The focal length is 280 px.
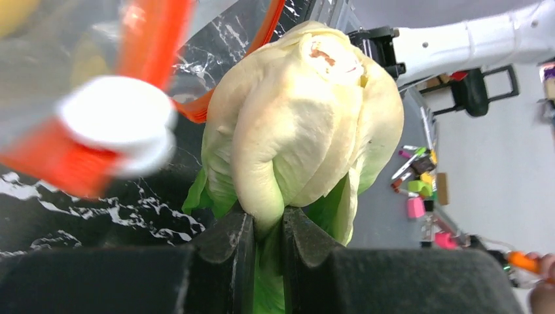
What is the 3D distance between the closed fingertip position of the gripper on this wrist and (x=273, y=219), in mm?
44

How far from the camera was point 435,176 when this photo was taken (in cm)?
75.5

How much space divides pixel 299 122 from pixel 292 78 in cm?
1.4

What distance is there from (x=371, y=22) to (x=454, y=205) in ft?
6.688

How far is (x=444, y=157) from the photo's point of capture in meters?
2.363

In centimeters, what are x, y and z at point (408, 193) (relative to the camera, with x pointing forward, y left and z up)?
(64.8, -31.2, -7.7)

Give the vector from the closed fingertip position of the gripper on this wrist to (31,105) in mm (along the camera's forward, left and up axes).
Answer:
(77, 194, 63)

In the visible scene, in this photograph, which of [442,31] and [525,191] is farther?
[525,191]

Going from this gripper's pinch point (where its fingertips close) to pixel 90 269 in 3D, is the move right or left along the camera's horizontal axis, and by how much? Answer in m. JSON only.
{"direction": "left", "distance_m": 0.019}

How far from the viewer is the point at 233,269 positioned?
6.3 centimetres

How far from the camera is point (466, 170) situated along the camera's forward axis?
219.7cm

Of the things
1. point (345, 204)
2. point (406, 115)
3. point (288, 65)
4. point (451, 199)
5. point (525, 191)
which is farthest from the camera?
point (451, 199)

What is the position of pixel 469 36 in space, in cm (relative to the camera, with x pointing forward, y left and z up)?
(33.5, -23.6, 14.8)

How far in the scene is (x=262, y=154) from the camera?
0.309 feet

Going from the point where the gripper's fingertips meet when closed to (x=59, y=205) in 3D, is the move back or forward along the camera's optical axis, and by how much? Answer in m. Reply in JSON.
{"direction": "forward", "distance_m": 0.079}

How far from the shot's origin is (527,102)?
2077 millimetres

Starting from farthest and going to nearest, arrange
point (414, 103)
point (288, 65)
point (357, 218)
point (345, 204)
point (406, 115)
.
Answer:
1. point (414, 103)
2. point (406, 115)
3. point (357, 218)
4. point (345, 204)
5. point (288, 65)

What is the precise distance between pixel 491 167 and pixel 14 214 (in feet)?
8.592

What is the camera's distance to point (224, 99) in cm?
10.8

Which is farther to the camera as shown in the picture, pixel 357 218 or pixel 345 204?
pixel 357 218

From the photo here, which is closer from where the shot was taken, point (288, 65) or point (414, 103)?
point (288, 65)

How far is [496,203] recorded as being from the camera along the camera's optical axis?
1.972 m

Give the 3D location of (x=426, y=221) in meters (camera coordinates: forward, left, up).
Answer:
(0.702, -0.385, -0.154)

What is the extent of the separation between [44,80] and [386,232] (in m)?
0.579

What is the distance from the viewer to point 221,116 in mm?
109

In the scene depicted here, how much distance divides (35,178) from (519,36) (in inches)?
20.25

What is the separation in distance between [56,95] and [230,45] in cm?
21.0
